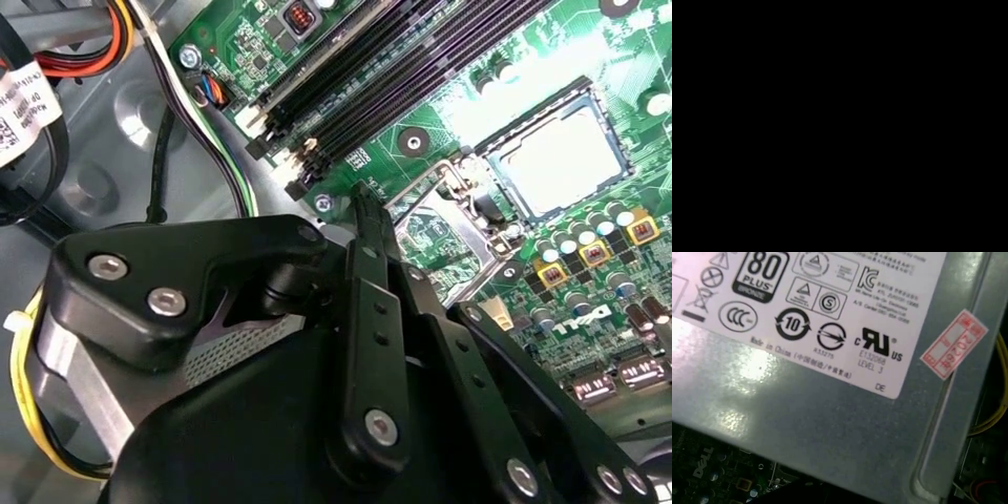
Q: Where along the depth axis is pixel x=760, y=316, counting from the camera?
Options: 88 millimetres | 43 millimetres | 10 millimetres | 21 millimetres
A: 43 millimetres
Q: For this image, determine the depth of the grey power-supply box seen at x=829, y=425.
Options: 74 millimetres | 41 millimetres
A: 41 millimetres
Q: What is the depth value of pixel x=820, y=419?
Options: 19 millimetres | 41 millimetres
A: 41 millimetres
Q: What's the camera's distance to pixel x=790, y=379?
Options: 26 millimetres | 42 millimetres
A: 42 millimetres
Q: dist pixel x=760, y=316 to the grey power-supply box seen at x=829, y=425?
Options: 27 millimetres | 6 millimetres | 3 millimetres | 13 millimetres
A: 27 millimetres
